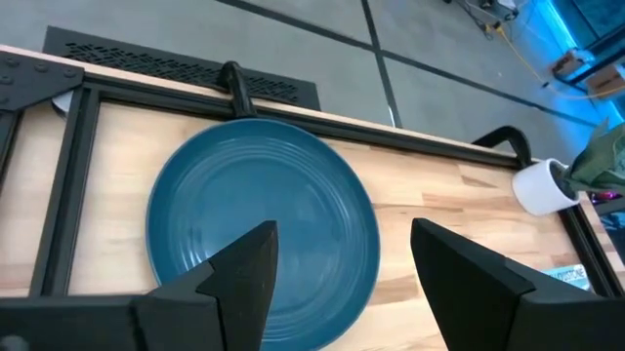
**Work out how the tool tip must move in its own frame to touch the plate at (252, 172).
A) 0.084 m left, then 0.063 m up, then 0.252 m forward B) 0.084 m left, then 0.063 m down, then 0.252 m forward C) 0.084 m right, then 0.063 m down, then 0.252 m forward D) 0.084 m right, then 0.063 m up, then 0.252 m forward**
B) 0.084 m left, then 0.063 m down, then 0.252 m forward

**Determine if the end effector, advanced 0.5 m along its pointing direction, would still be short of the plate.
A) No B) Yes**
A) No

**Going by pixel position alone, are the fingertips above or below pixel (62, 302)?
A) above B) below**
A) above

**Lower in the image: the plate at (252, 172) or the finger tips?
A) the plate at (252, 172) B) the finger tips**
B) the finger tips

